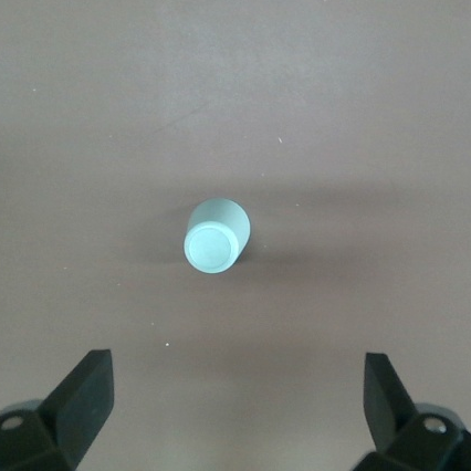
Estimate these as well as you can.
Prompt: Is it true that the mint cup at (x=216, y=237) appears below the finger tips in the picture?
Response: no

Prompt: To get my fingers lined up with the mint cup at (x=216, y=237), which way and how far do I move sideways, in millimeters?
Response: left by 43 millimeters

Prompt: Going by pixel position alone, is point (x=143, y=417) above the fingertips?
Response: no

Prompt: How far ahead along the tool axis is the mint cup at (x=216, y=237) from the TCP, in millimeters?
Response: approx. 275 millimeters

